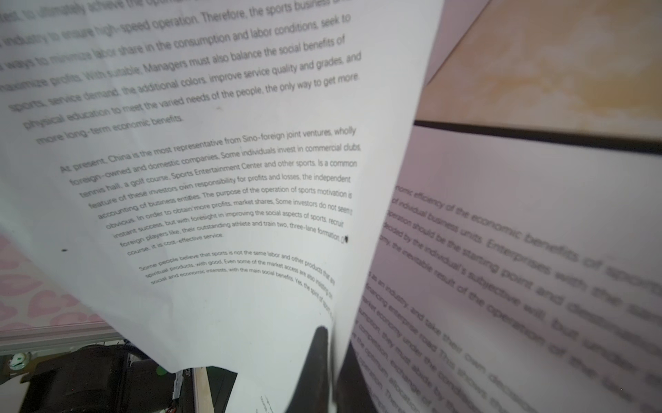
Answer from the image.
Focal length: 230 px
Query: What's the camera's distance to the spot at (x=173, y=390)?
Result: 31.5 cm
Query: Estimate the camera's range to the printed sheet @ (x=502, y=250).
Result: 8.2 cm
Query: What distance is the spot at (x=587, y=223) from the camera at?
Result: 6.7 cm
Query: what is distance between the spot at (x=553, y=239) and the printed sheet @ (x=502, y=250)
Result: 1.4 cm
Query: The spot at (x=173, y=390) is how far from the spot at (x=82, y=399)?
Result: 9.3 cm
